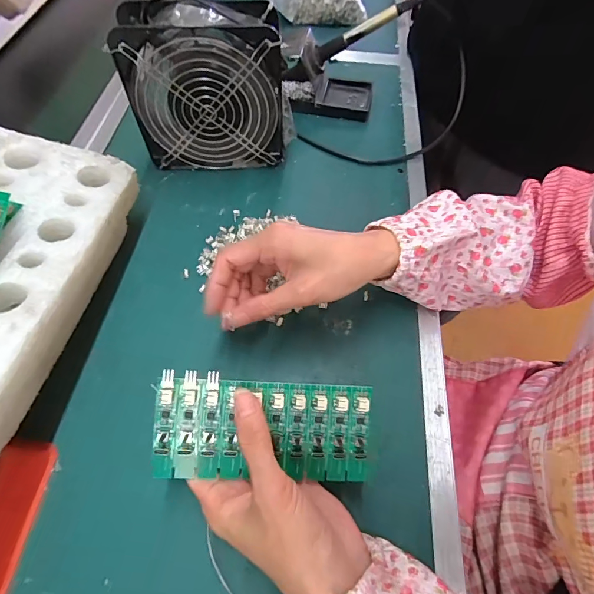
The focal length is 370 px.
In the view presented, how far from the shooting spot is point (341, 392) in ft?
0.826

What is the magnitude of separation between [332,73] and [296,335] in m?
0.398

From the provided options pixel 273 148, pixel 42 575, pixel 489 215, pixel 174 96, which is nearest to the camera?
pixel 42 575

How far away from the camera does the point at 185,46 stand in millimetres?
329

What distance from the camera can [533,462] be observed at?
0.954 feet

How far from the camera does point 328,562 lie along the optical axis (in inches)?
7.77

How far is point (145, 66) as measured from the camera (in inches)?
13.27

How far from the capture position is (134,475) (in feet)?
0.946

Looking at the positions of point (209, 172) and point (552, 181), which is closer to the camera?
point (552, 181)

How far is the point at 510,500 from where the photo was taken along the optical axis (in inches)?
13.22

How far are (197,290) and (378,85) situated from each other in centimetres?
39.6

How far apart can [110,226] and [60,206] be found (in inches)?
1.55

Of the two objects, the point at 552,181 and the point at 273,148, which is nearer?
the point at 552,181

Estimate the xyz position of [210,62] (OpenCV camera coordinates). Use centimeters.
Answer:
(-7.8, -21.3, 34.0)

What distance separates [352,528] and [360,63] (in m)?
0.598

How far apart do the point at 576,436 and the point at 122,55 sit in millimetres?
462

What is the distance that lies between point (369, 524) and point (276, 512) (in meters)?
0.097

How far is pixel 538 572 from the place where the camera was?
30.8 centimetres

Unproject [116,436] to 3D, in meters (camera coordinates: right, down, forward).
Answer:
(-0.144, 0.111, 0.299)

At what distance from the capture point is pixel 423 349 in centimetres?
33.8

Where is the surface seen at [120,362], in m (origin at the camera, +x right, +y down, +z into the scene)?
(-0.153, 0.056, 0.325)

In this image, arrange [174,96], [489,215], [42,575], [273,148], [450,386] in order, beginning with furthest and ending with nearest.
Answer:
1. [450,386]
2. [273,148]
3. [174,96]
4. [489,215]
5. [42,575]

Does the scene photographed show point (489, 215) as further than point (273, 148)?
No
